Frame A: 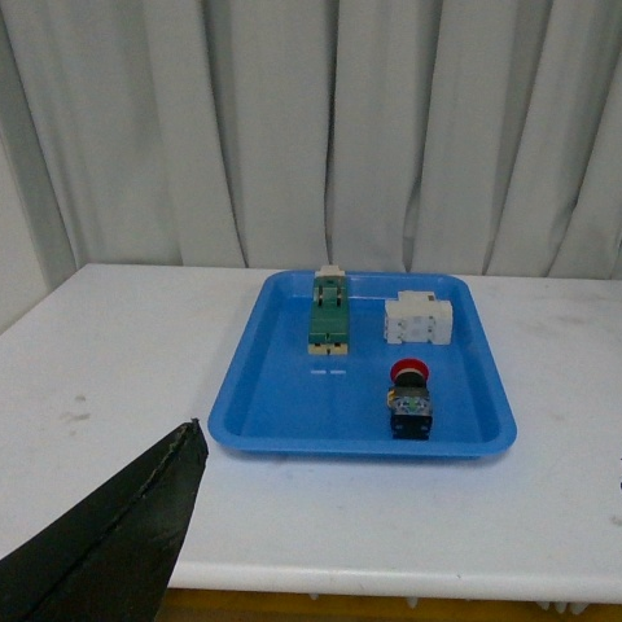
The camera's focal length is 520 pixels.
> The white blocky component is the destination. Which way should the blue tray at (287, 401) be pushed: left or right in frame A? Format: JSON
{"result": "right"}
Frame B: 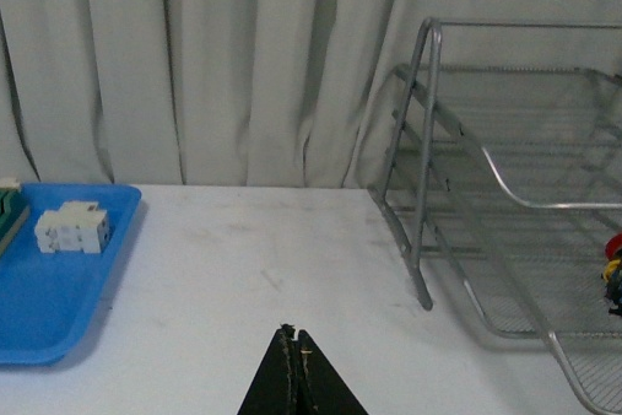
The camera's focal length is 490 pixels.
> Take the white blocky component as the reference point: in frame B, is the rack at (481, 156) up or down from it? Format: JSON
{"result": "up"}
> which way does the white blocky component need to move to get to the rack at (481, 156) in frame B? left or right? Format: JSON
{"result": "right"}
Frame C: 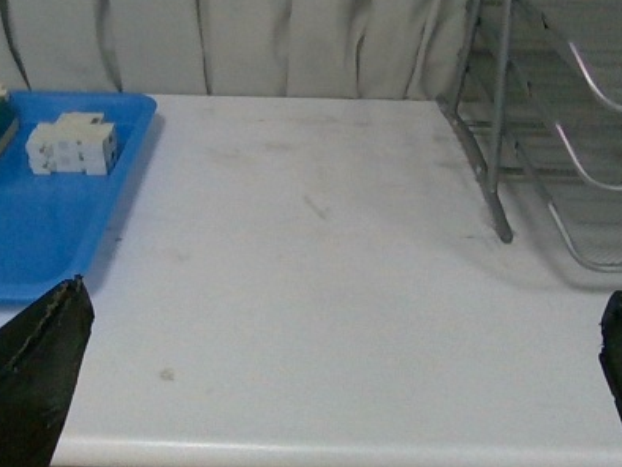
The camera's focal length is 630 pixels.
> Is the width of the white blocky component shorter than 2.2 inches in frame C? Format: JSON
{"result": false}
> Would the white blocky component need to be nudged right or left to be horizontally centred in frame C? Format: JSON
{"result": "right"}
